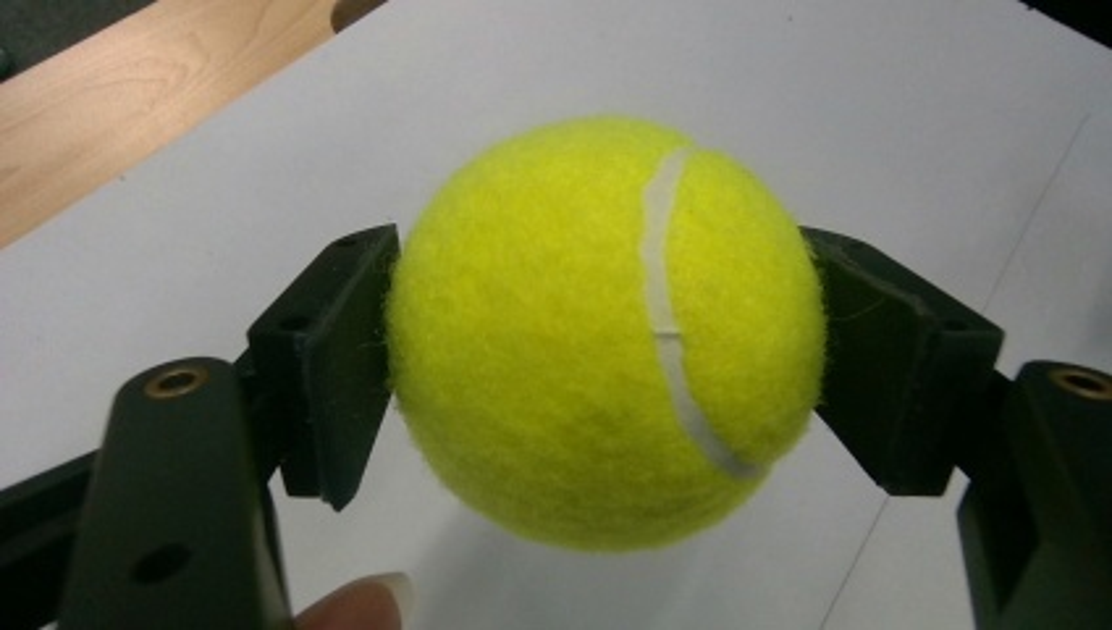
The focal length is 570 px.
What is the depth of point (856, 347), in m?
0.09
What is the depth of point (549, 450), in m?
0.08
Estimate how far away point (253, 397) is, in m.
0.08
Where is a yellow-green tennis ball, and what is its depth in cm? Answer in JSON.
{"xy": [607, 332], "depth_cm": 7.5}
